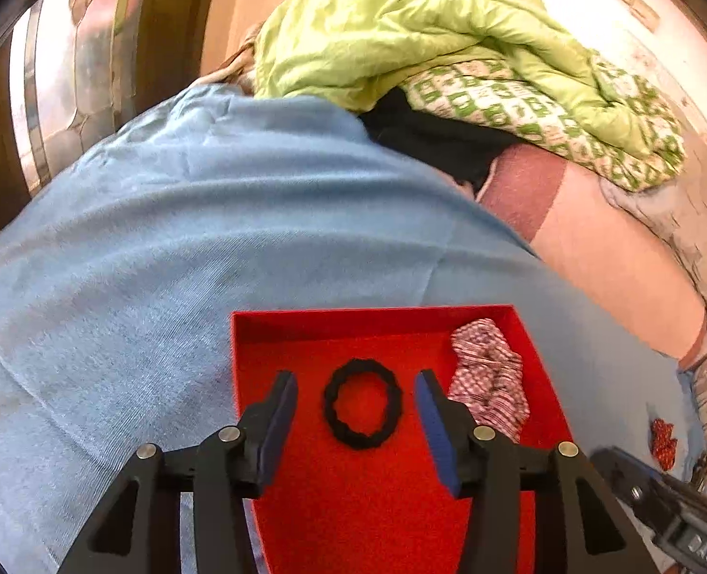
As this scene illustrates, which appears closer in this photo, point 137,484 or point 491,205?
point 137,484

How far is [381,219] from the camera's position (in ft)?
1.005

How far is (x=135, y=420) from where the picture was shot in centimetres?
12.3

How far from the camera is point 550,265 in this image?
433 millimetres

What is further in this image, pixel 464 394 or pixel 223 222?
pixel 223 222

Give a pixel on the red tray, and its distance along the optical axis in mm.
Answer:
(379, 507), 136 mm

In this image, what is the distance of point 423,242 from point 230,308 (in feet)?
0.668

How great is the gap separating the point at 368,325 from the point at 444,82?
420 mm

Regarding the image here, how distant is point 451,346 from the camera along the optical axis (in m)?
0.229

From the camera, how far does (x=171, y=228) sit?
0.679ft

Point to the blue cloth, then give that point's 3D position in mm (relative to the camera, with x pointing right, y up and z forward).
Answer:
(169, 250), at (-138, 29, 189)

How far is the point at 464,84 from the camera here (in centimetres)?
36.2

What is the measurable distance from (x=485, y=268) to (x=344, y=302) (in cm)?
19.5

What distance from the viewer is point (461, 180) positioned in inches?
18.26

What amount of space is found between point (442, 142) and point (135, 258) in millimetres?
459

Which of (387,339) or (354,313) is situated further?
(387,339)

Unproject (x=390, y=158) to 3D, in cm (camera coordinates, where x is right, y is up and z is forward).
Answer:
(4.9, 17.1, 36.3)

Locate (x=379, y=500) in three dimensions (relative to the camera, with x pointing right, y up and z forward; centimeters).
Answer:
(1.5, -12.5, 13.9)

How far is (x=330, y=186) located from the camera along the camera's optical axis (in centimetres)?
29.5
